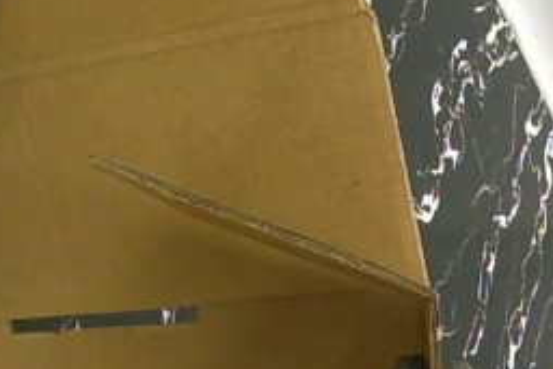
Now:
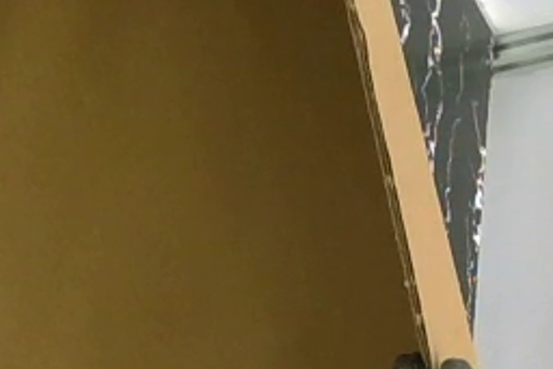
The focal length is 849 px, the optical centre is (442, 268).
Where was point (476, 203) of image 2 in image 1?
out of view
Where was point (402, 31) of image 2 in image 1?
[510, 209]
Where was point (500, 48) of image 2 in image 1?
out of view
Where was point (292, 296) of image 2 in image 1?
out of view
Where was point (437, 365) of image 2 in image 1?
on the gripper
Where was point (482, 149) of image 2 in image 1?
out of view
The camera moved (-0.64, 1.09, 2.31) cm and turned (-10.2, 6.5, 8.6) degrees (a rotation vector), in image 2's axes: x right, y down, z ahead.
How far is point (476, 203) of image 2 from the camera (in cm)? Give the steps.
In image 1: out of view, so can't triangulate
Depth ≈ 69.5 cm
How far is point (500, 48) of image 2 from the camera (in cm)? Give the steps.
In image 1: out of view, so can't triangulate
Depth ≈ 83.2 cm
